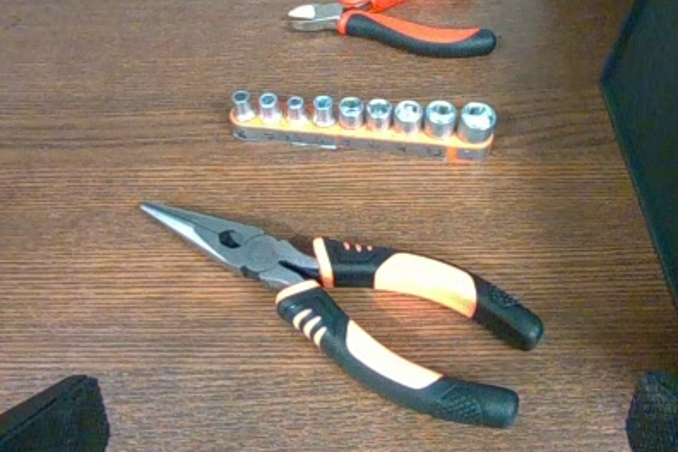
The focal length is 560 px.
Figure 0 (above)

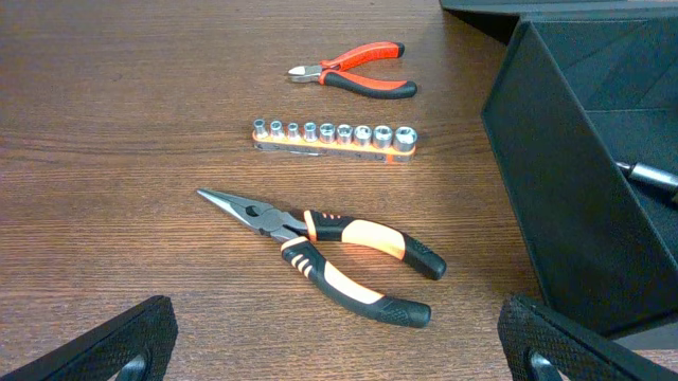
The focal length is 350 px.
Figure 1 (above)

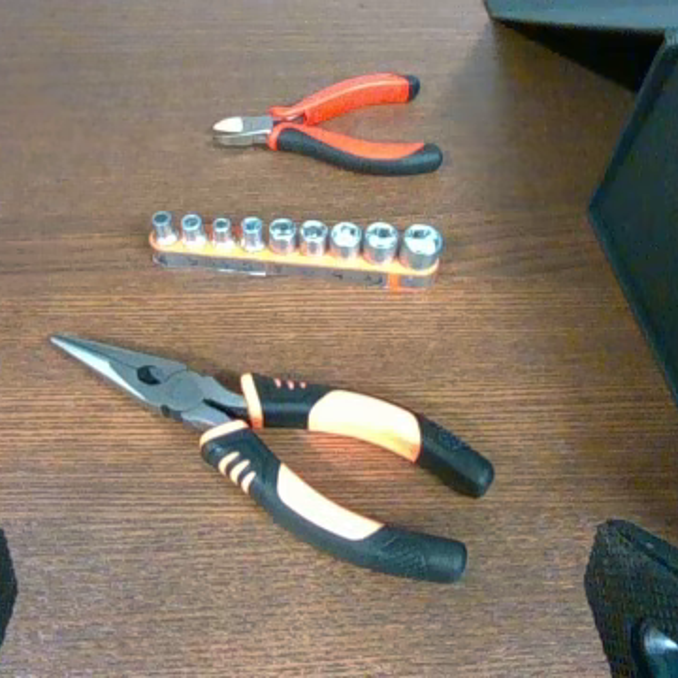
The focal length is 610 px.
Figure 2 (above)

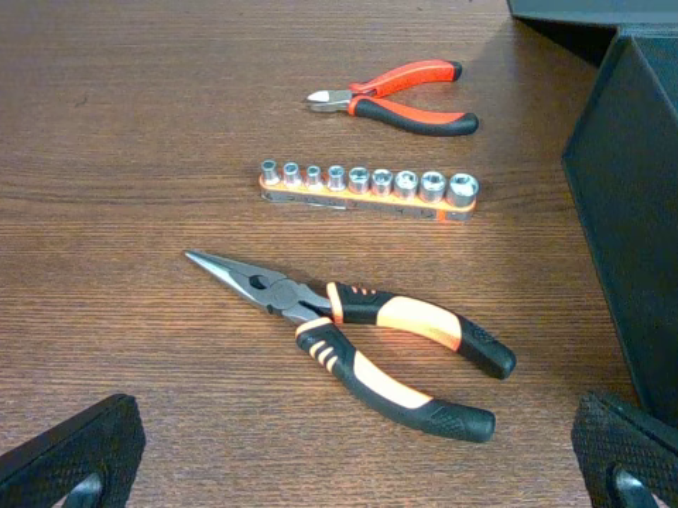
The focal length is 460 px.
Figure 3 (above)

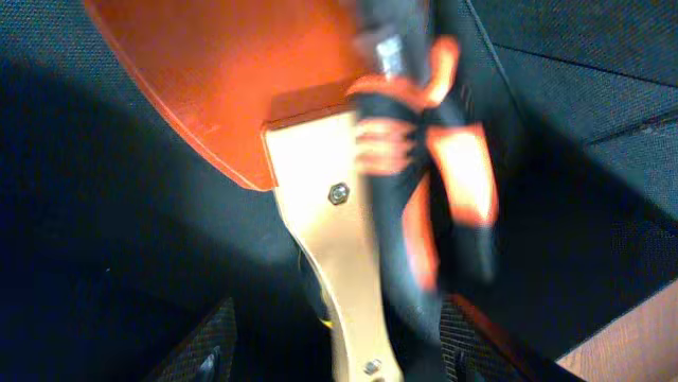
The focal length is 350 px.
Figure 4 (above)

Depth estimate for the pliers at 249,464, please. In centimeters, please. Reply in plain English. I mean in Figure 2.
Roughly 19.8 centimetres.
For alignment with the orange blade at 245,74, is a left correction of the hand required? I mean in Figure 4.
yes
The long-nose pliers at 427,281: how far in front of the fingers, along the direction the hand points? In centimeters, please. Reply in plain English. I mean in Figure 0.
Approx. 10.3 centimetres.
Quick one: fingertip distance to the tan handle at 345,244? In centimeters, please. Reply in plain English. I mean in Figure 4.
Something like 2.7 centimetres.
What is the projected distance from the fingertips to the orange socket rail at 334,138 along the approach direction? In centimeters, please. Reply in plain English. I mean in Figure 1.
The orange socket rail at 334,138: 17.4 centimetres.
